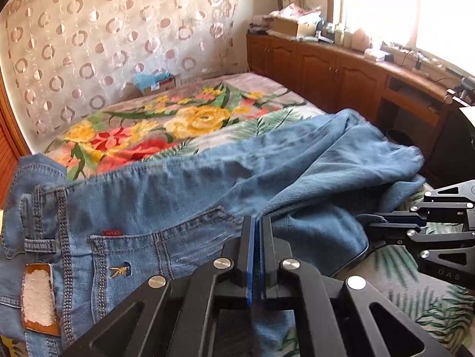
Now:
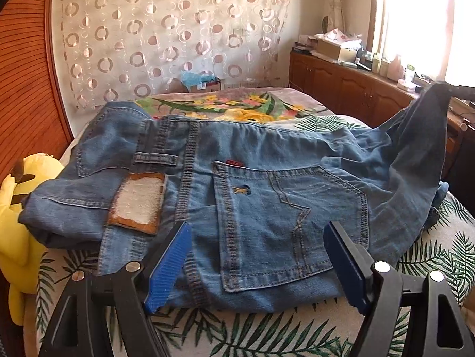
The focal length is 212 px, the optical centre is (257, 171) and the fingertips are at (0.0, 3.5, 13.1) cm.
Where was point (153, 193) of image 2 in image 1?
[45, 289]
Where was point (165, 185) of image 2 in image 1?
[52, 278]
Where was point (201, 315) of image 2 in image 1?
out of view
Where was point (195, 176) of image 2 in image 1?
[74, 262]
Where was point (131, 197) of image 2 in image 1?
[31, 296]
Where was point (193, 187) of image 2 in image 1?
[74, 277]
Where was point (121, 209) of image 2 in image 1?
[28, 311]
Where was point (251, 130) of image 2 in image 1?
[126, 180]
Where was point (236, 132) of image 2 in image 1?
[108, 189]
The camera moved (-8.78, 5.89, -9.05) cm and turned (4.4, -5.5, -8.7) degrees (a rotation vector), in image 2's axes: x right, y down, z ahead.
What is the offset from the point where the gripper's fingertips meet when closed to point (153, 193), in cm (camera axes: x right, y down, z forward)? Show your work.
Match in image 1: (45, 289)
Lens distortion: too large to triangulate
Estimated depth ≈ 18.7 cm
Right of the camera ≈ -10.1 cm
Down from the camera ≈ 2.1 cm
From the fingertips = (right, down, depth) − fingertips = (-10.1, 2.1, 18.7) − (0.0, 3.5, 13.1) = (-10.1, -1.4, 5.6) cm
Between the fingers? no
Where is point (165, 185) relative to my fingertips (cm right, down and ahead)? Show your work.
Match in image 1: (52, 278)
Lens distortion: too large to triangulate
Estimated depth ≈ 19.5 cm
Right of the camera ≈ -9.0 cm
Down from the camera ≈ 1.3 cm
From the fingertips = (right, down, depth) − fingertips = (-9.0, 1.3, 19.5) − (0.0, 3.5, 13.1) = (-9.0, -2.2, 6.4) cm
Between the fingers? no
